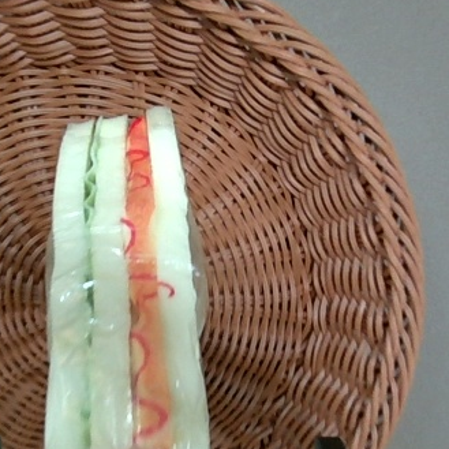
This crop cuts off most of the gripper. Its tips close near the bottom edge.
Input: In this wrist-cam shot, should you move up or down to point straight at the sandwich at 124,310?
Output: up
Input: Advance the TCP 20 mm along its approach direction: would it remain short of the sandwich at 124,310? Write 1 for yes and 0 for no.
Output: 0
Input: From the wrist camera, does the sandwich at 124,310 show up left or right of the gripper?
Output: left
